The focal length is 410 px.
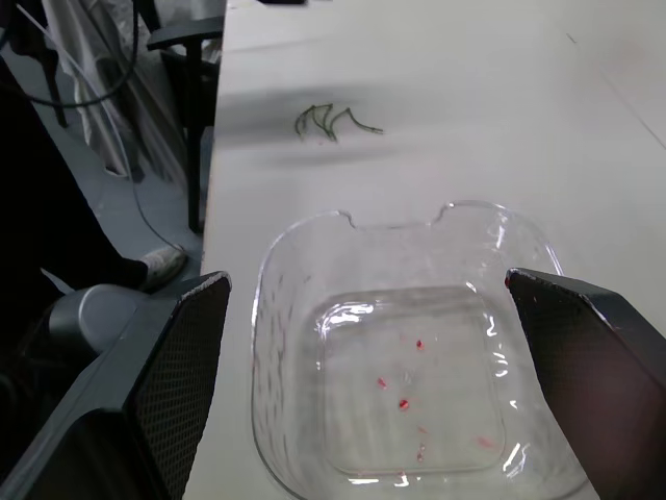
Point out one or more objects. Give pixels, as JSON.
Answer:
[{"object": "clear bowl", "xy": [273, 313]}]

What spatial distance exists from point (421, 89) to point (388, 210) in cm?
16.3

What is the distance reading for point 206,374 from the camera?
0.083 metres

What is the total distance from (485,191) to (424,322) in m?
0.127

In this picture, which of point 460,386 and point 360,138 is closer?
point 460,386

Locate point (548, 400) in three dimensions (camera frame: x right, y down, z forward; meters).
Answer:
(0.045, 0.031, 0.085)

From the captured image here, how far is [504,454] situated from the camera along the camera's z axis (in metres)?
0.221

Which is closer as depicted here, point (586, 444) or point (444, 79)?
point (586, 444)

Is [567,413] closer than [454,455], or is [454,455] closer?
[567,413]

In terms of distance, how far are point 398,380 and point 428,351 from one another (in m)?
0.027

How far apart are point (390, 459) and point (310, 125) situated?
299 mm

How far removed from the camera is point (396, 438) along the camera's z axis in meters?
0.232

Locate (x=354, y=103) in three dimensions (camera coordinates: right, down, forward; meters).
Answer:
(0.021, -0.148, 0.410)

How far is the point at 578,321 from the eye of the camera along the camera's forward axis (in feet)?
0.243

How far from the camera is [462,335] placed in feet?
0.859

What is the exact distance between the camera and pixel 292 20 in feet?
1.707

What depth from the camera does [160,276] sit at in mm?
1099

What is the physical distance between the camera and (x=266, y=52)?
48.5 centimetres
